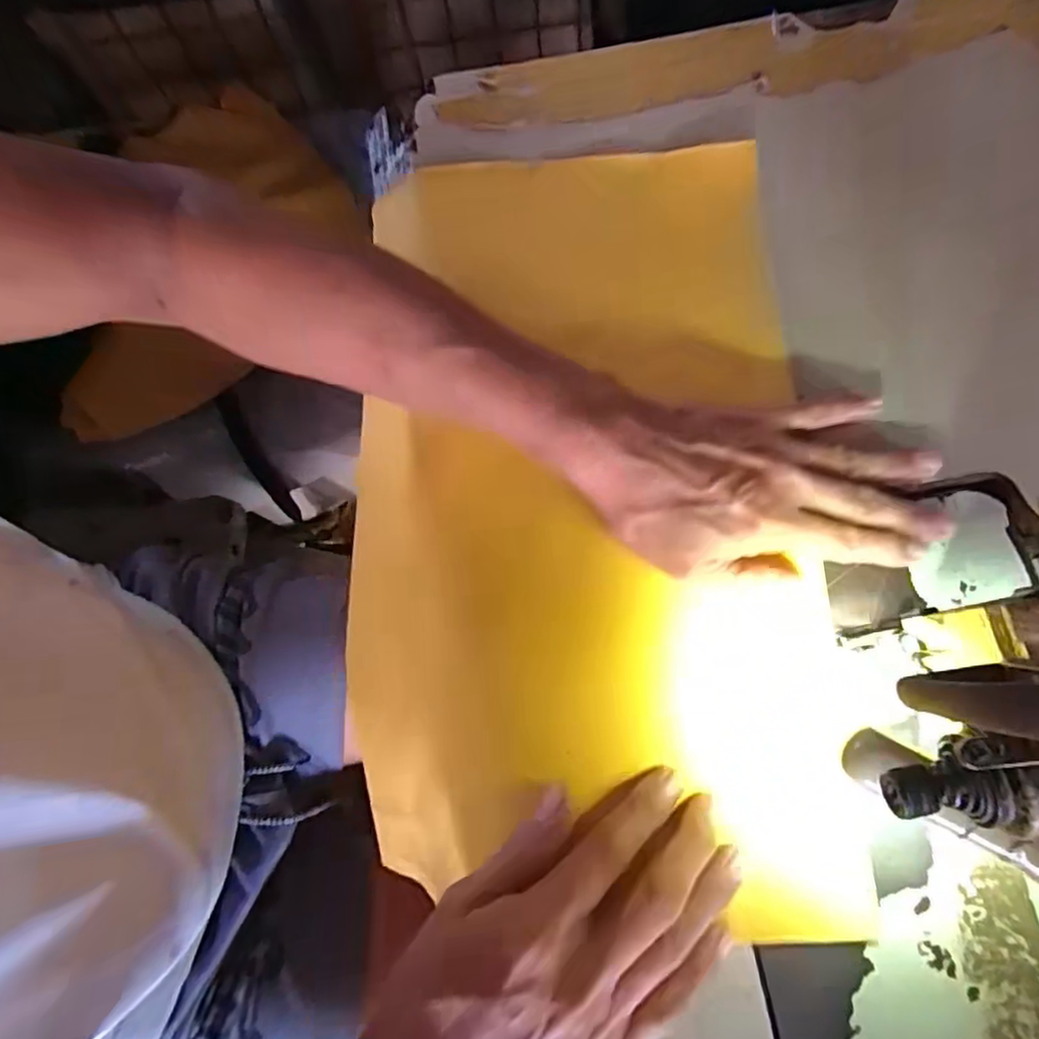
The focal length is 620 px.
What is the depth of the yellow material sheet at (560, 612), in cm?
35.9
